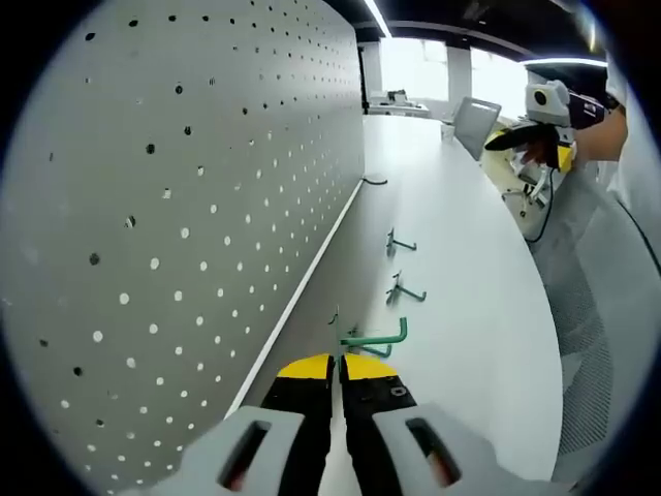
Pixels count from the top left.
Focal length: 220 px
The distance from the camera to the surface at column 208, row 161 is 11 centimetres.
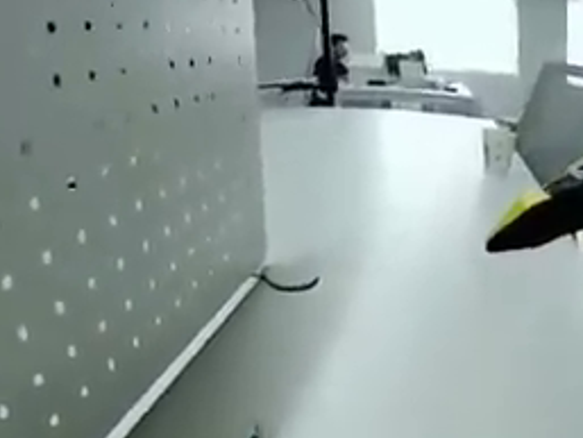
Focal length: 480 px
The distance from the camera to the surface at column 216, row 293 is 38 centimetres.
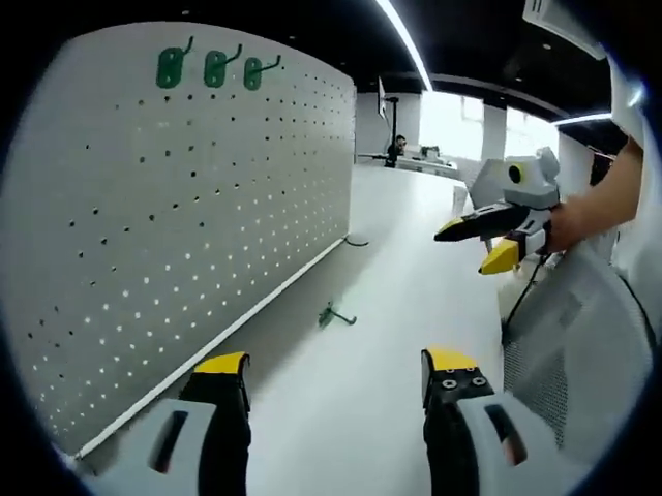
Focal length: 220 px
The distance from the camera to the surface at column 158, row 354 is 16 centimetres.
